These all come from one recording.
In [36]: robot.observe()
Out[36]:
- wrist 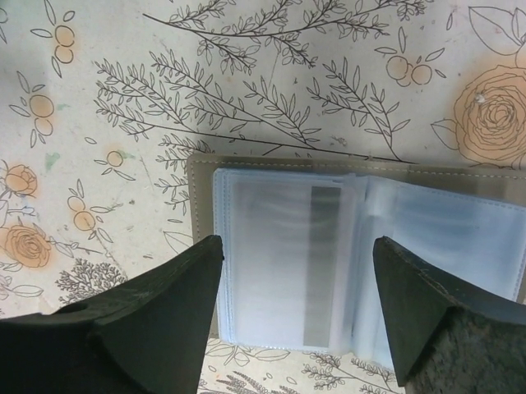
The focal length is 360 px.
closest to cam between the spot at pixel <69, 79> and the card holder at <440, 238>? The card holder at <440, 238>.
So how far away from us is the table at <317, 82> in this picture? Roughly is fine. 152 mm.
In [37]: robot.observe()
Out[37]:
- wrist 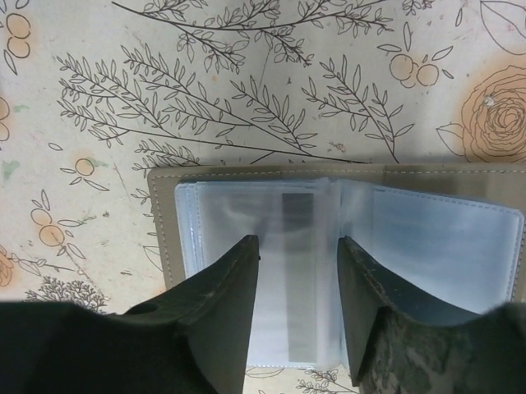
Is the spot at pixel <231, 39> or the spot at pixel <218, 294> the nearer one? The spot at pixel <218, 294>.
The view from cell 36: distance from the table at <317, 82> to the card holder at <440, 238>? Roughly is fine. 86 mm.
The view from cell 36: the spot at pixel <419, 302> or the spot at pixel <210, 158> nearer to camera The spot at pixel <419, 302>.
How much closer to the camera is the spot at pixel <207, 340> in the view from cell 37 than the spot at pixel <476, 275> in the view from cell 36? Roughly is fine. 75 mm.
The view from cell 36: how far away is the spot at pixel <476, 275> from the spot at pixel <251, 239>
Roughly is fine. 102 mm.
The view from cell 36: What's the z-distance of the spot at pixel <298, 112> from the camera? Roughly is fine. 158 mm.
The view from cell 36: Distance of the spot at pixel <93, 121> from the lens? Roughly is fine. 182 mm.
